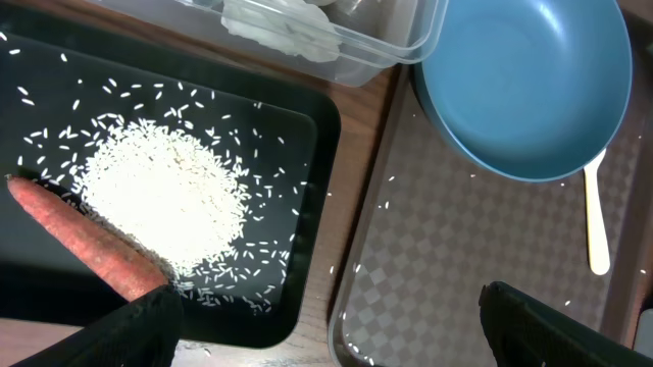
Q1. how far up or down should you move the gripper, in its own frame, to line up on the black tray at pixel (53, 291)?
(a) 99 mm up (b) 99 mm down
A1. b

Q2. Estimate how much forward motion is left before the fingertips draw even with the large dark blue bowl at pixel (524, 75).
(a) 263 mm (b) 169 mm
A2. a

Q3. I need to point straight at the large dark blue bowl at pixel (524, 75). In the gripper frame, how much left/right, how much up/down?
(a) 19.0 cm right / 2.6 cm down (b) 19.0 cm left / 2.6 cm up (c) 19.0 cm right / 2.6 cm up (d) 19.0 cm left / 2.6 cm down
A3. c

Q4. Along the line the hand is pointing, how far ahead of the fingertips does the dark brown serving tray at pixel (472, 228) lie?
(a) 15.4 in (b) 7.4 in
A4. b

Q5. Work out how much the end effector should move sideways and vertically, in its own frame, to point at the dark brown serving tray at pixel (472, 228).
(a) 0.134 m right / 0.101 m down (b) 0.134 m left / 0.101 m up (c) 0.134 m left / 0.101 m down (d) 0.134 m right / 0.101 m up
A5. a

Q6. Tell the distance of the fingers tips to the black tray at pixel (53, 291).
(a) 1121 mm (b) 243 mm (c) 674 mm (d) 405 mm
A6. b

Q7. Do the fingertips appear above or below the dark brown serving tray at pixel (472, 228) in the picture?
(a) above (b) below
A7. b

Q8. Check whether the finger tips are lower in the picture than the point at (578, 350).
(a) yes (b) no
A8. b

